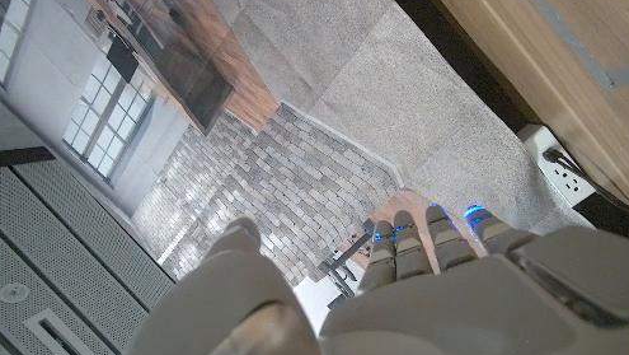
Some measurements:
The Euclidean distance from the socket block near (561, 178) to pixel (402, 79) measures 31.5 cm.
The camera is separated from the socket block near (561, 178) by 45.2 cm.
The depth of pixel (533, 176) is 46.4 cm.
